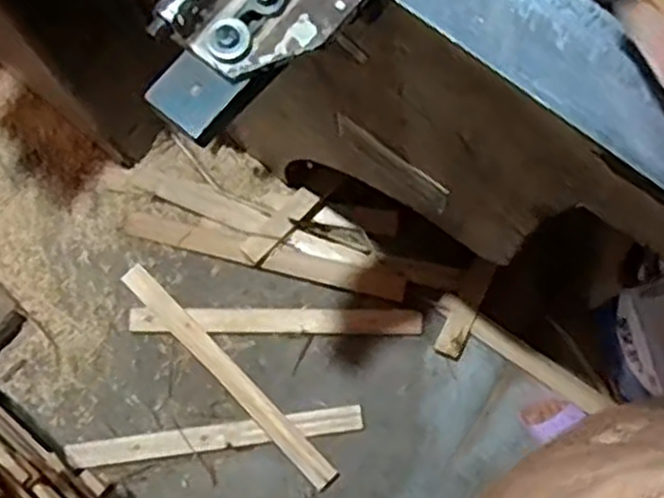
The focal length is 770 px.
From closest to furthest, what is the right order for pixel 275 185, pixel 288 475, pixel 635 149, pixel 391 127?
pixel 635 149 → pixel 391 127 → pixel 288 475 → pixel 275 185

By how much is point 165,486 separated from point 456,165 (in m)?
0.795

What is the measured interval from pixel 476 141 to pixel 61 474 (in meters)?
0.699

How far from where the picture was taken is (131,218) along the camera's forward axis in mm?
1408

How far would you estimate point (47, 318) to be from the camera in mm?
1358

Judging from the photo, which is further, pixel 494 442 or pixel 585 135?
pixel 494 442

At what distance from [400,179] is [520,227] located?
7.47 inches

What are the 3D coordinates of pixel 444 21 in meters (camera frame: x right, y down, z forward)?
(0.086, -0.174, 0.593)

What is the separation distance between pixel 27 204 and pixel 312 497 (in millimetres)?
729

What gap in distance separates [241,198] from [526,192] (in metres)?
0.746

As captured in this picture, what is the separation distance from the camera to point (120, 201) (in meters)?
1.418

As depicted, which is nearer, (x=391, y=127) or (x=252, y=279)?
(x=391, y=127)

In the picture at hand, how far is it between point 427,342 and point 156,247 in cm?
50.8

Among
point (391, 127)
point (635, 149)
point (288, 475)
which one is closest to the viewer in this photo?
point (635, 149)

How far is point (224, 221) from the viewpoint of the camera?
1.379 meters

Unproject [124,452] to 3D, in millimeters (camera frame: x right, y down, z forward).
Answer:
(-346, 339, 1287)

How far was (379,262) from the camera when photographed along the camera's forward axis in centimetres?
134.7

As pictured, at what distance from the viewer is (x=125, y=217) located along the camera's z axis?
1413mm

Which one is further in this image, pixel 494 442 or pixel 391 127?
pixel 494 442

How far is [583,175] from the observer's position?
618mm

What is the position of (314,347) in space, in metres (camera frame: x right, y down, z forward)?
(-0.030, 0.169, 1.327)

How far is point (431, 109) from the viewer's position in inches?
28.19

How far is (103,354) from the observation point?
1346 millimetres
